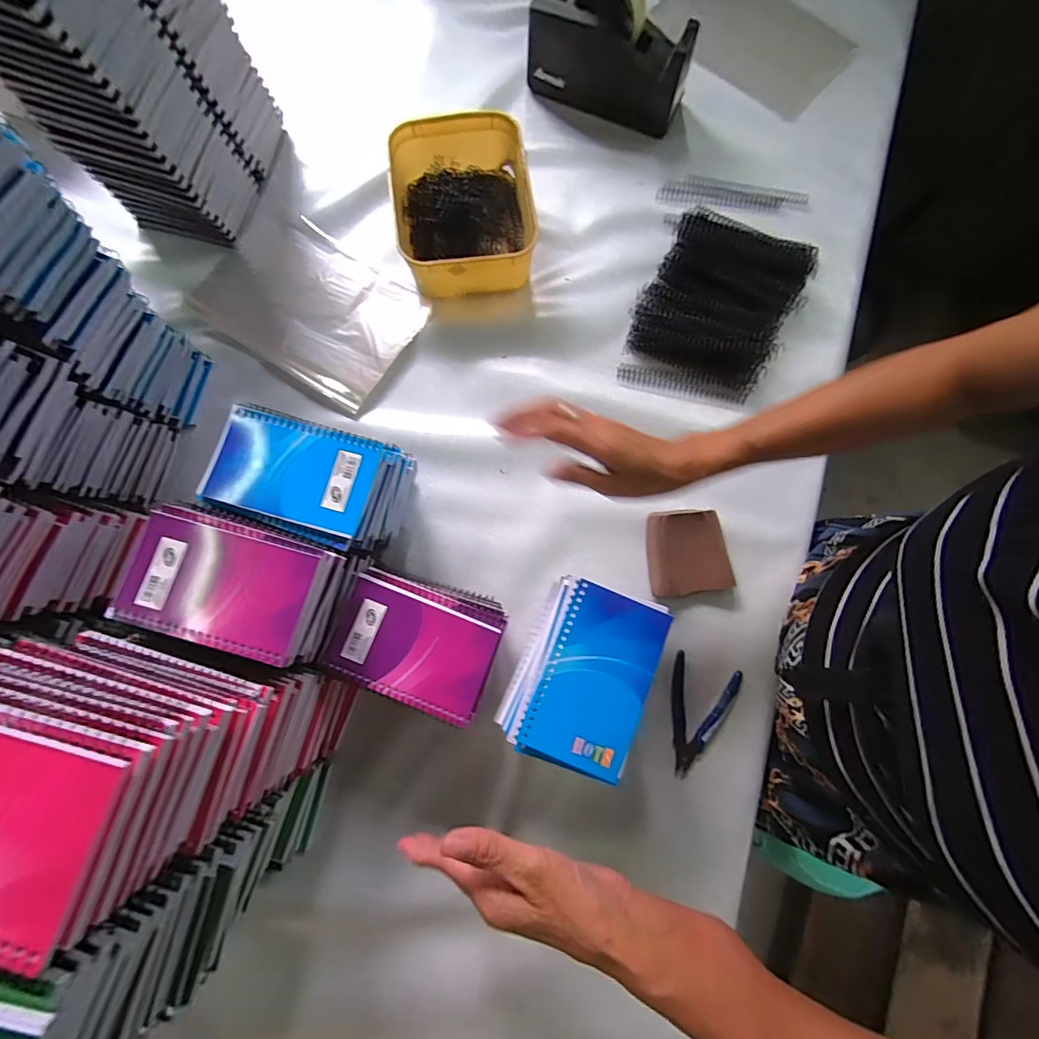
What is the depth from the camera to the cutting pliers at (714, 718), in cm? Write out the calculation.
Edge pixels: (679, 650), (683, 777)
Real size across the view ≈ 13.0 cm
Size in the image = sqrt((683 - 679)^2 + (777 - 650)^2) = 127 px
Focal length ≈ 450 px
Distance from the camera = focal length * real size / size in the image = 450 * 13.0 / 127 = 46.1 cm
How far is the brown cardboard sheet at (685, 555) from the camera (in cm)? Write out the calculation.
Edge pixels: (646, 558), (730, 558)
Real size across the view ≈ 9.0 cm
Size in the image = 730 - 646 = 84 px
Distance from the camera = focal length * real size / size in the image = 450 * 9.0 / 84 = 48.2 cm
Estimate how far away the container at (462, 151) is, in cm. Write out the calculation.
Edge pixels: (460, 112), (460, 298)
Real size across the view ≈ 22.2 cm
Size in the image = 298 - 112 = 186 px
Distance from the camera = focal length * real size / size in the image = 450 * 22.2 / 186 = 53.7 cm
